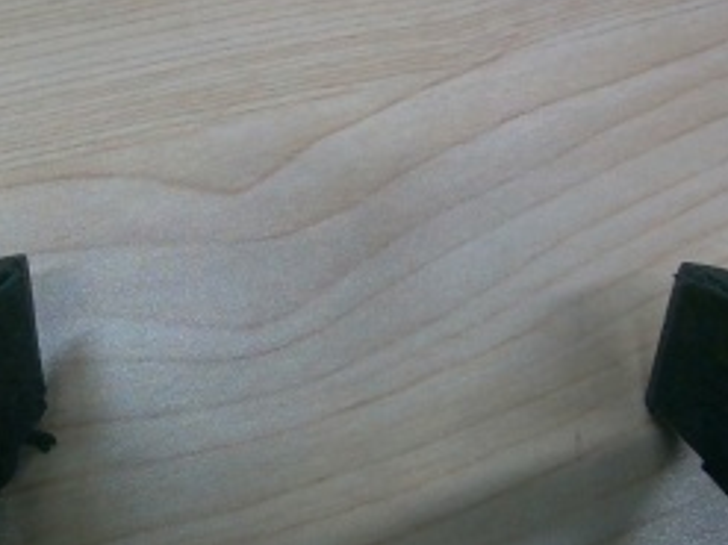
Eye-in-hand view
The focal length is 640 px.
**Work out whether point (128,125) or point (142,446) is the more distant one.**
The more distant is point (128,125).

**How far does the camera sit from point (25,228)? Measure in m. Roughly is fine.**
Looks like 0.12 m.

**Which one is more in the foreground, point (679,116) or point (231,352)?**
Point (231,352) is nearer the lens.

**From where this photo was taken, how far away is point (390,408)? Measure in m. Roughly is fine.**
About 0.12 m from the camera.

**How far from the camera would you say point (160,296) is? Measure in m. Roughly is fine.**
Roughly 0.12 m from the viewpoint.

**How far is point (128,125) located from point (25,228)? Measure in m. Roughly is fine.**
My estimate is 0.03 m.

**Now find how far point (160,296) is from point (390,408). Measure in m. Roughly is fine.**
Roughly 0.05 m in a straight line.

